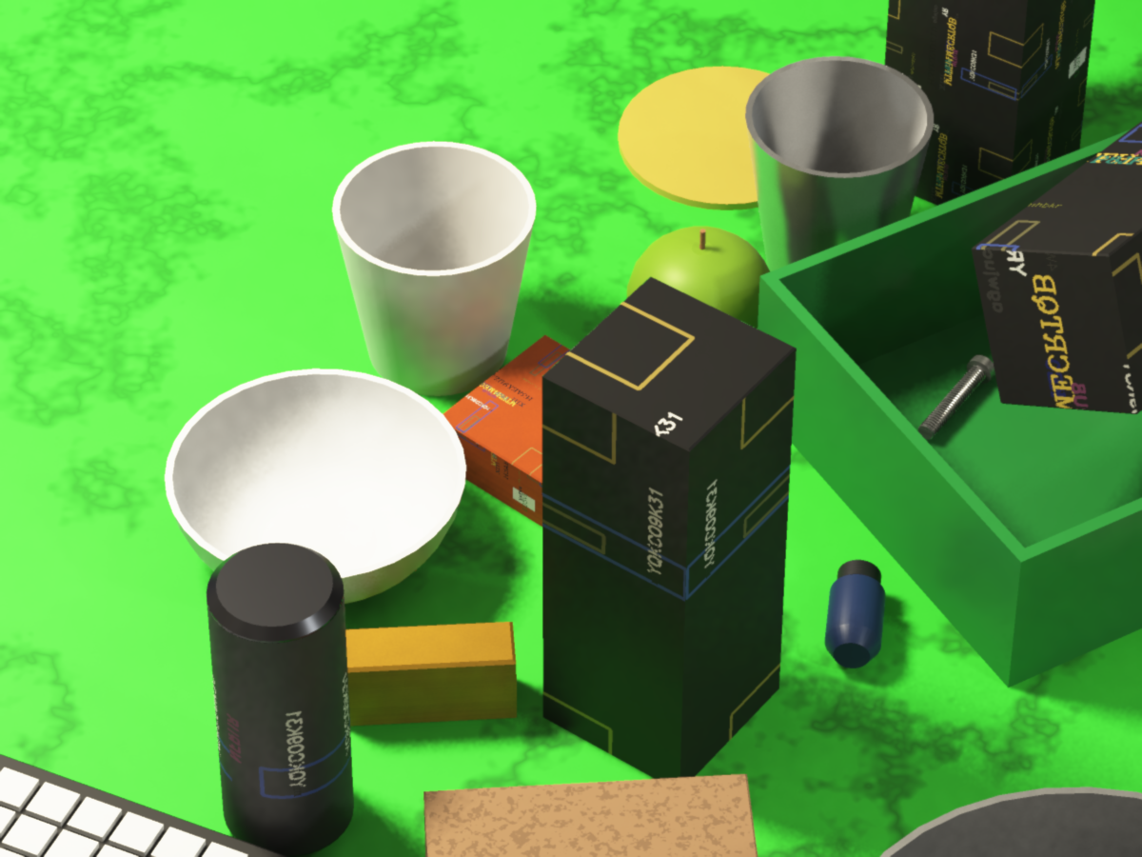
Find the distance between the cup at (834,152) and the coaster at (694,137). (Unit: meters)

They're about 0.09 m apart.

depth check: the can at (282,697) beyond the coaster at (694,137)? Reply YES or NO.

NO

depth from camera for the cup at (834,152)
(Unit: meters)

2.06 m.

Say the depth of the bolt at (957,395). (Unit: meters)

Approximately 1.98 m.

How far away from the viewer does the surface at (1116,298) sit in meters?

It's 1.84 m away.

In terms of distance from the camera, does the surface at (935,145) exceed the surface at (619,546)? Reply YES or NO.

YES

